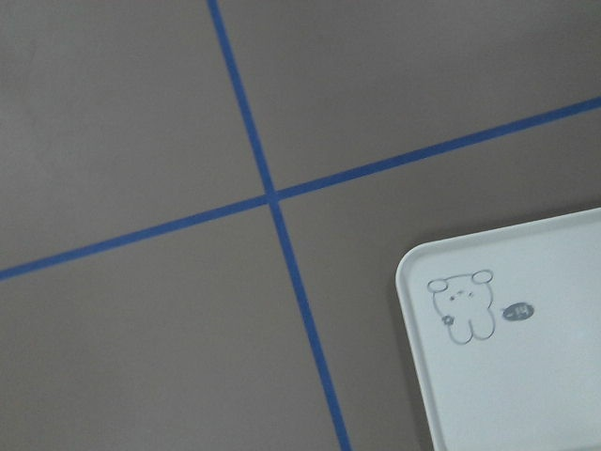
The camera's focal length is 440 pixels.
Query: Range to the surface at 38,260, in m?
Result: 0.438 meters
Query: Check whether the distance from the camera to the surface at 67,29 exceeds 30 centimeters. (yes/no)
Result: yes
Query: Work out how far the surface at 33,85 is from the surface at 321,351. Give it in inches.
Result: 15.6 inches
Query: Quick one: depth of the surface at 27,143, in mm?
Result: 445 millimeters
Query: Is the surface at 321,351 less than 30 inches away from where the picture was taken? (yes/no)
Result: yes
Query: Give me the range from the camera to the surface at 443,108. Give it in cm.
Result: 41.6 centimeters
